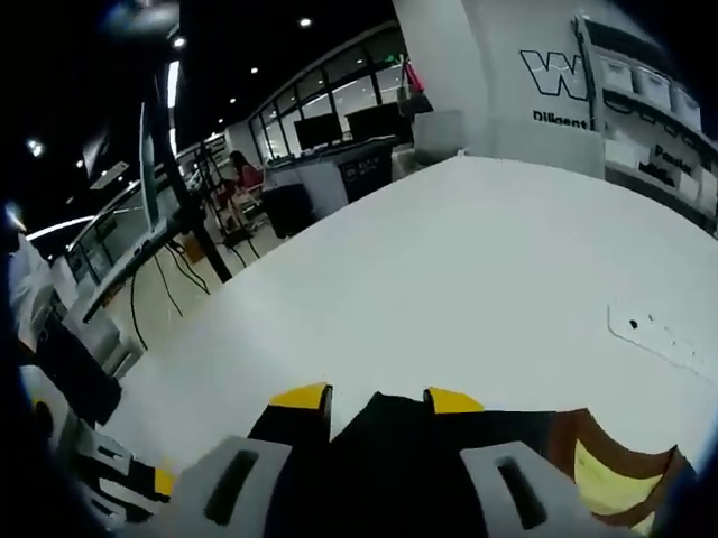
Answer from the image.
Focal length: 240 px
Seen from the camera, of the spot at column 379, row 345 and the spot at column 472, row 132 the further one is the spot at column 472, row 132.
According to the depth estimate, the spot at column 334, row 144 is 2.29 m from the camera.
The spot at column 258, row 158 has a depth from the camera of 5.13 m.
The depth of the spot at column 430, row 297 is 0.20 m.
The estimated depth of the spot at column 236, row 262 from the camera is 2.49 m.
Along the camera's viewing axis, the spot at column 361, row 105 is 2.86 m out.
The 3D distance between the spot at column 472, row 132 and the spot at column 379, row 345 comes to 2.19 m.
